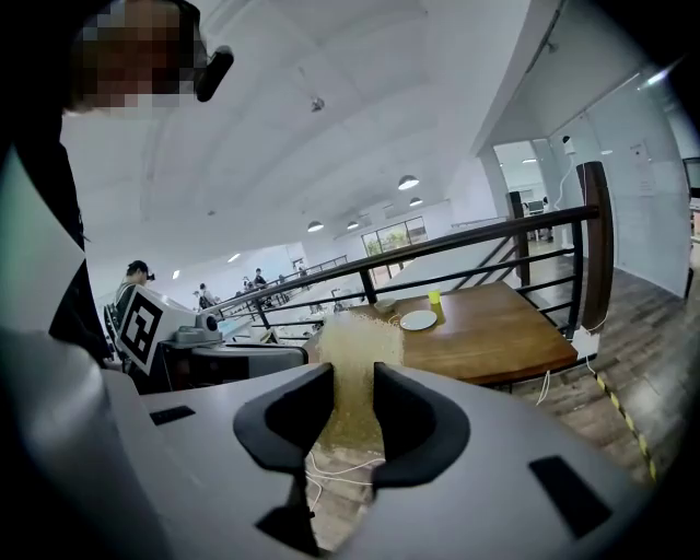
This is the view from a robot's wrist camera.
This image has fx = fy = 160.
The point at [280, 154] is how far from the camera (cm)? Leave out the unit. 292.0
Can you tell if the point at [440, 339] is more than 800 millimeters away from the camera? no
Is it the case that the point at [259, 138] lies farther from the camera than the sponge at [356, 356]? yes
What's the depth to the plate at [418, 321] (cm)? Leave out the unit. 67.3
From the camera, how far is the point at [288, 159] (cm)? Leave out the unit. 313.5
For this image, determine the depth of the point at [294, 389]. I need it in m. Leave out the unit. 0.064
